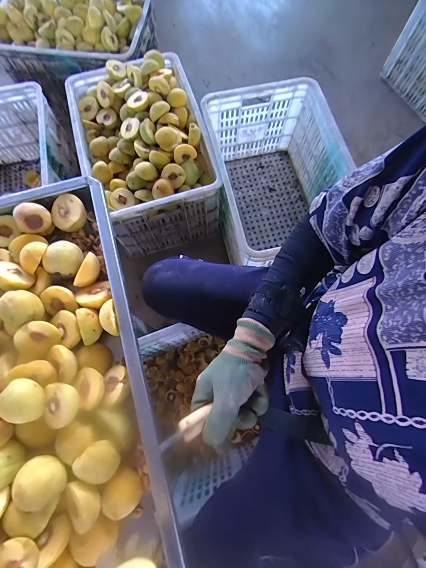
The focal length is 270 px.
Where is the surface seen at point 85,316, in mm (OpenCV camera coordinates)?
(-202, 52, 426)

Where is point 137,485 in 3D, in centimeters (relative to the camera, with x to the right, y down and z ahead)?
(-10.9, 29.2, 39.2)

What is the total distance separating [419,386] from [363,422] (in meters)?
0.07

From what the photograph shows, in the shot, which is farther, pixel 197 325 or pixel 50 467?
pixel 197 325

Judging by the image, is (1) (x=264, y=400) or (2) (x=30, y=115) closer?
(1) (x=264, y=400)

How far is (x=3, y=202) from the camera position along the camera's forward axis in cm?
49.4

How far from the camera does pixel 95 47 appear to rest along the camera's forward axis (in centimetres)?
86.3

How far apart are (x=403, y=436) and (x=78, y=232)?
552mm

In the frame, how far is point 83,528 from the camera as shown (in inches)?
13.93

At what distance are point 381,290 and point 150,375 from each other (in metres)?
0.70

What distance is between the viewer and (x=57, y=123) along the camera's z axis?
2.882 feet

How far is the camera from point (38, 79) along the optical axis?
0.92 meters

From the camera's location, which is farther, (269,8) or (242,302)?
(269,8)

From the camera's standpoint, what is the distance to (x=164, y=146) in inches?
28.42

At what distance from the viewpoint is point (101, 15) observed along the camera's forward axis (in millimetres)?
827

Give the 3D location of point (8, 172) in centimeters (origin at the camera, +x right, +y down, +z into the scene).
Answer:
(-76.1, -41.8, 100.4)

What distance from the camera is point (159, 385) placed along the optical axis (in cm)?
78.8

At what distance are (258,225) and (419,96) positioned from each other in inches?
32.45

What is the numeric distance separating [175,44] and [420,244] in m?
1.39

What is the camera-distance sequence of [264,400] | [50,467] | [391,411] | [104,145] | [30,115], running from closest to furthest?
[391,411], [264,400], [50,467], [104,145], [30,115]

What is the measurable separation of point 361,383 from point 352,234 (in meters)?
0.15

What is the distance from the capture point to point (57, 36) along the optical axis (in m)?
0.84

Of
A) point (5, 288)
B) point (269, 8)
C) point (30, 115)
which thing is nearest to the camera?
point (5, 288)
